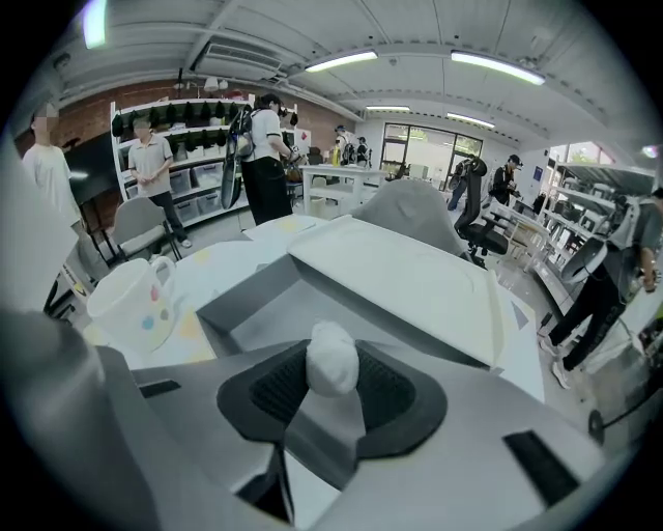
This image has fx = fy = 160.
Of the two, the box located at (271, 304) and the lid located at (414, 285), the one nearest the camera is the lid.
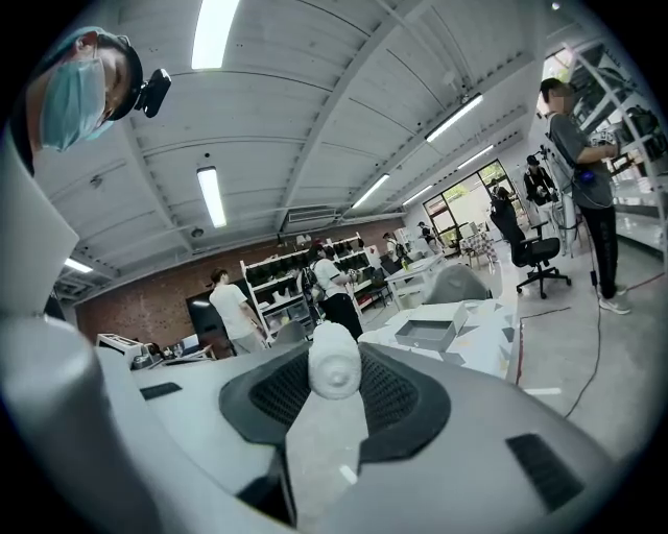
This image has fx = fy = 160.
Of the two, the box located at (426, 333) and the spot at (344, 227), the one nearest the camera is the box located at (426, 333).
